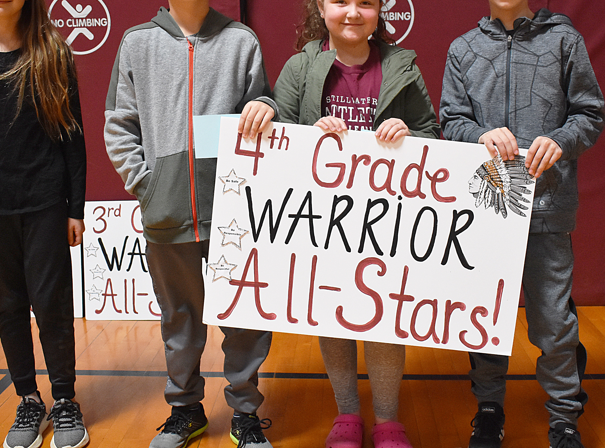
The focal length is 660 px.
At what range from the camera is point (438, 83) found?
3.02 meters

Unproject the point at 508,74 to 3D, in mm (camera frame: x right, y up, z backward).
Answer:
(551, 401, -1770)

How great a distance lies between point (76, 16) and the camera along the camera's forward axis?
2.96 meters

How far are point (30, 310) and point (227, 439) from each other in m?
0.92

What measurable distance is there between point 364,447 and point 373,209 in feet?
2.46

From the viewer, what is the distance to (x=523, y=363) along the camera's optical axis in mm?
2561

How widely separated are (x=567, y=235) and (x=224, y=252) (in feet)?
3.06

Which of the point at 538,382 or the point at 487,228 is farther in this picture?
the point at 538,382

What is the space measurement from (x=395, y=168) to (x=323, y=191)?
20cm

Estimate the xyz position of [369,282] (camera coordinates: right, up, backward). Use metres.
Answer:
(0.18, -0.15, -1.75)

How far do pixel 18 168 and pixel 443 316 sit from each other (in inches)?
49.7

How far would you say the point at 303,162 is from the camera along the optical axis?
173cm

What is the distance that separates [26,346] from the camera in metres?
2.05

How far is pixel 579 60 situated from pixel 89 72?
2.17 m

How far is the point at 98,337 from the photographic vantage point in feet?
9.36

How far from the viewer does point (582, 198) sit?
3098 mm

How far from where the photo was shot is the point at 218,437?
205 centimetres

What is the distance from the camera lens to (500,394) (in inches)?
78.5

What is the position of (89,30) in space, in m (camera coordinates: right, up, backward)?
(-0.98, 0.90, -2.97)

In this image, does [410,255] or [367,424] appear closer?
[410,255]

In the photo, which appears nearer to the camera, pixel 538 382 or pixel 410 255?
pixel 410 255
